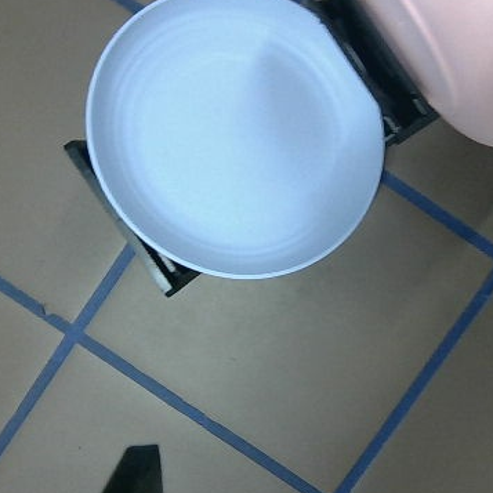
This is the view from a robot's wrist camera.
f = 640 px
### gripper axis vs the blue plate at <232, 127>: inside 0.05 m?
no

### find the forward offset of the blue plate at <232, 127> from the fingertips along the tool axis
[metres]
0.303

